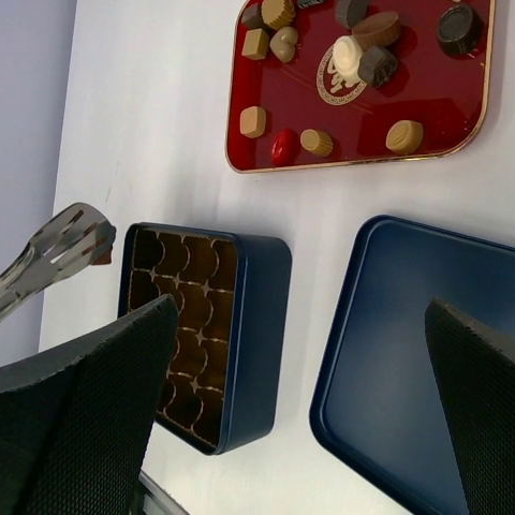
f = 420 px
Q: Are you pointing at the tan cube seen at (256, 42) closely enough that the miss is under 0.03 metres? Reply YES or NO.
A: NO
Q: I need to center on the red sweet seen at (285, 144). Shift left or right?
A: Left, no doubt.
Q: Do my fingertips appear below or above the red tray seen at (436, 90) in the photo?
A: In the photo, the fingertips are below the red tray seen at (436, 90).
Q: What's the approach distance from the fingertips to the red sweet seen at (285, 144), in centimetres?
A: Estimated 22.3 centimetres.
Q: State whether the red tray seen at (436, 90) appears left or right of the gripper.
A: Right.
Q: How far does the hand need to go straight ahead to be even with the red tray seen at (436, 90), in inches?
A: 7.5 inches along the approach axis.
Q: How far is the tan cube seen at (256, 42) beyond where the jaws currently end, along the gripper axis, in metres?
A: Looks like 0.308 metres.
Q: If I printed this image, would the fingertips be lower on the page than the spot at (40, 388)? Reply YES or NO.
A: NO.
